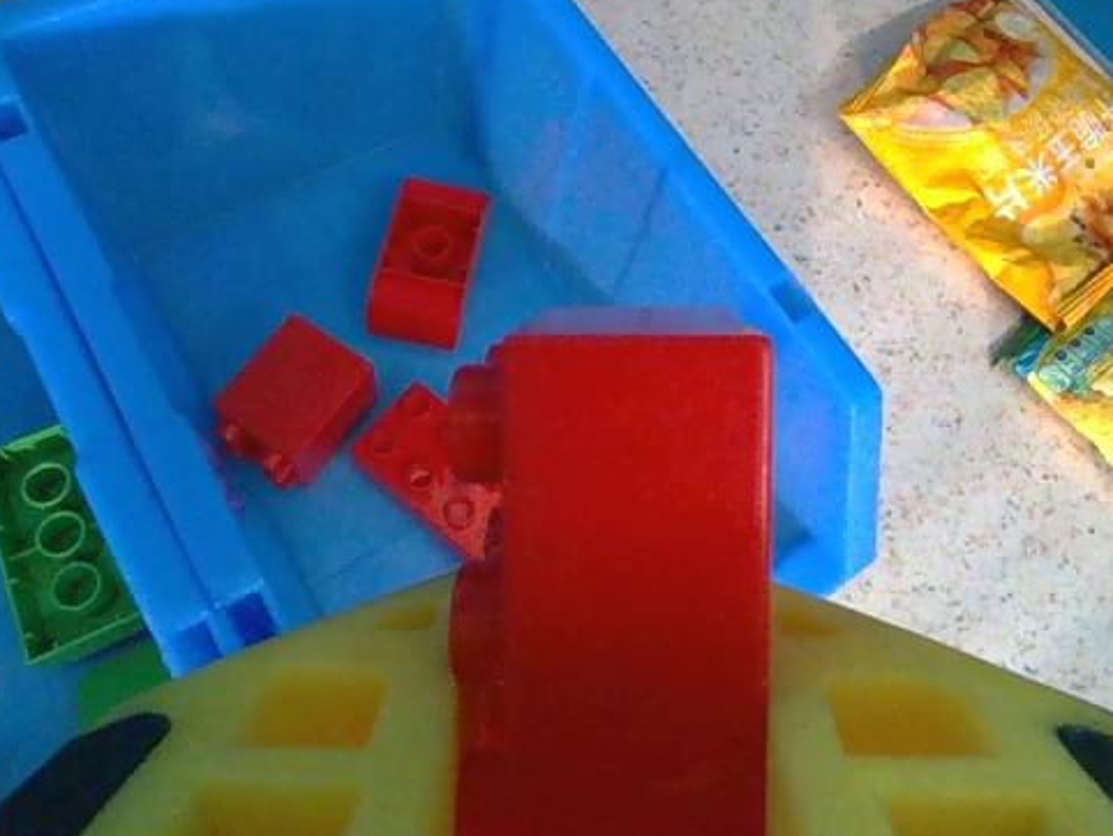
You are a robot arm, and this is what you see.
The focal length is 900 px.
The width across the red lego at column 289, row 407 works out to four centimetres.
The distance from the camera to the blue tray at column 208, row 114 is twenty-nine centimetres.
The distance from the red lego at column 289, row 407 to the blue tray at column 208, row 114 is ten centimetres.
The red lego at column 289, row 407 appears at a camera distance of twenty-seven centimetres.
